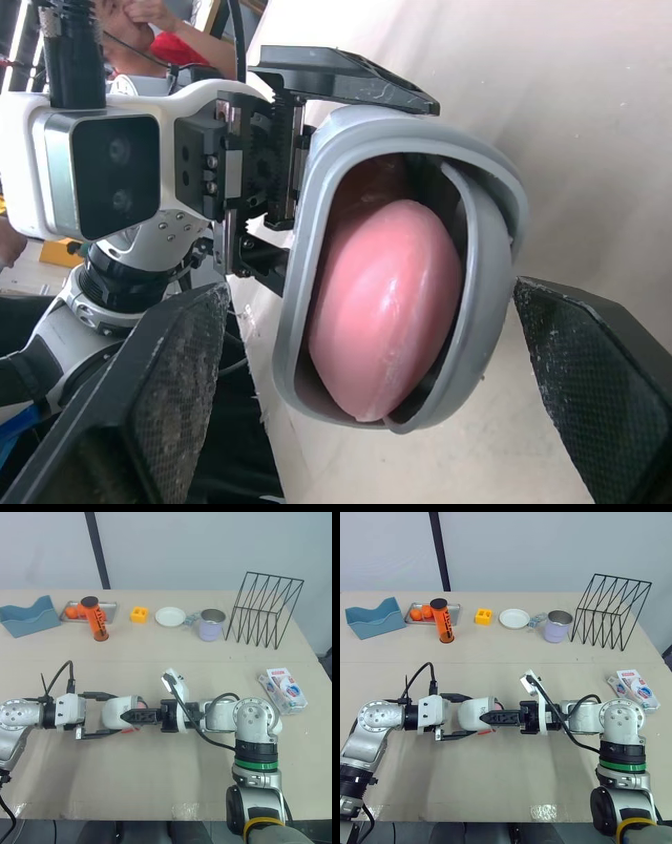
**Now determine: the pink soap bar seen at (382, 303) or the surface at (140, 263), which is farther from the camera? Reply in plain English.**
It would be the surface at (140, 263).

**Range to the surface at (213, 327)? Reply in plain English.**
It's 8.2 centimeters away.

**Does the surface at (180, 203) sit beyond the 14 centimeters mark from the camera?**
Yes

